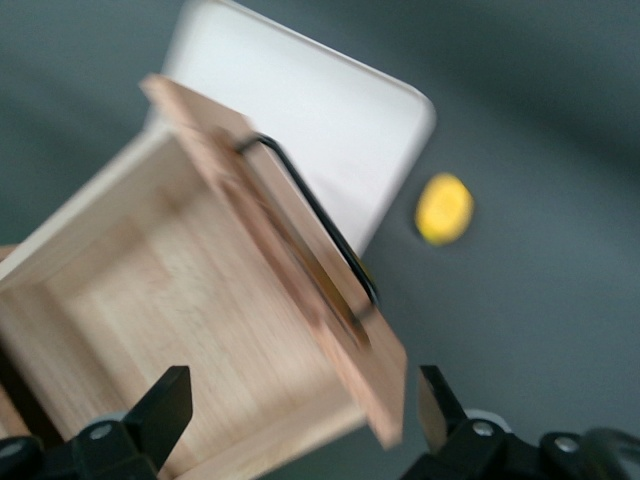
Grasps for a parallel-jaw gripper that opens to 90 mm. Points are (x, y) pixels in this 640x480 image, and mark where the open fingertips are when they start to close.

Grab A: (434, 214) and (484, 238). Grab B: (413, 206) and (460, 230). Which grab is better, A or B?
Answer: B

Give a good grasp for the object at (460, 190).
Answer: [[416, 198], [468, 220]]

